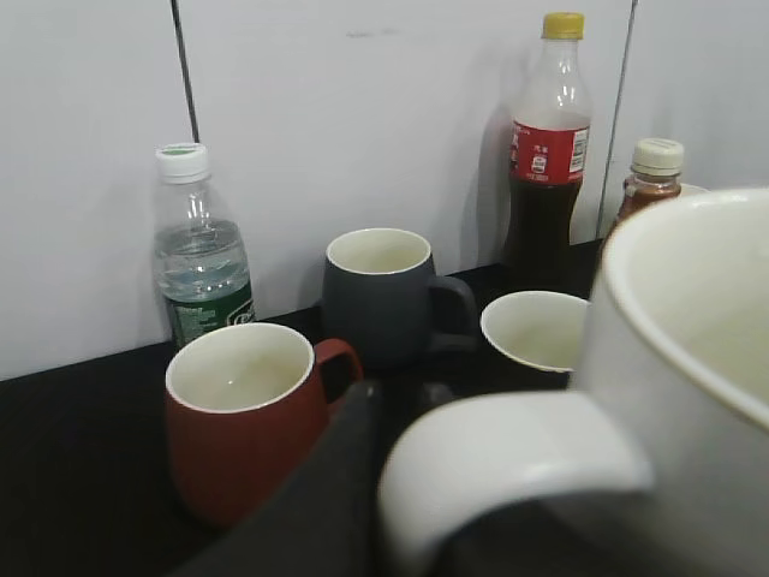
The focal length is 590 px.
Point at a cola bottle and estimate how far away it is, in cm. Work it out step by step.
Position in the image: (550, 119)
Edges: (510, 146), (586, 154)
Size in pixels = √((586 - 510)² + (154 - 146)²) = 76 px
True size ≈ 5.7 cm
Distance from the camera = focal length · true size / size in pixels = 590 · 5.7 / 76 = 44.2 cm
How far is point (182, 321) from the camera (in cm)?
38.4
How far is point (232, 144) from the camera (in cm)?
42.4
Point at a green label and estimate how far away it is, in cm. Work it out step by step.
Position in the image: (194, 319)
Edges: (171, 323), (252, 308)
Size in pixels = √((252 - 171)² + (323 - 308)²) = 82 px
True size ≈ 5.3 cm
Distance from the camera = focal length · true size / size in pixels = 590 · 5.3 / 82 = 38.1 cm
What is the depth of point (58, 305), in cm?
41.7
